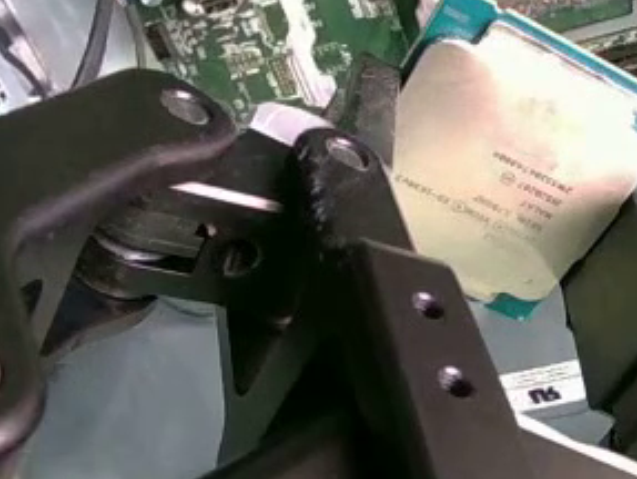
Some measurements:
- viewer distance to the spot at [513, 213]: 14.7 centimetres
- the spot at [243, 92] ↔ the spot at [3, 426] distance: 27.9 centimetres
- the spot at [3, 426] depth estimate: 6.5 centimetres
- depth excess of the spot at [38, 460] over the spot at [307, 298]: 21.5 centimetres
